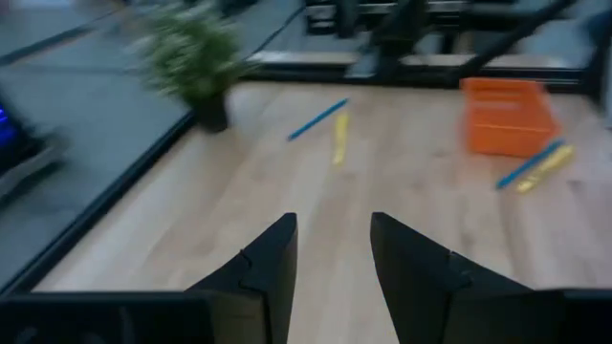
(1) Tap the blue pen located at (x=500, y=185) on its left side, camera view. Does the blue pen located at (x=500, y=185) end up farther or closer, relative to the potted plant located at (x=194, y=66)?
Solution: Farther.
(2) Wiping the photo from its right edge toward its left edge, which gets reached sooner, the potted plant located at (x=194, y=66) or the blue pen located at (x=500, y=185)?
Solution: The blue pen.
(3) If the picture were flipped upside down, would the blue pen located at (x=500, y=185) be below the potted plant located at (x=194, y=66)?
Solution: No.
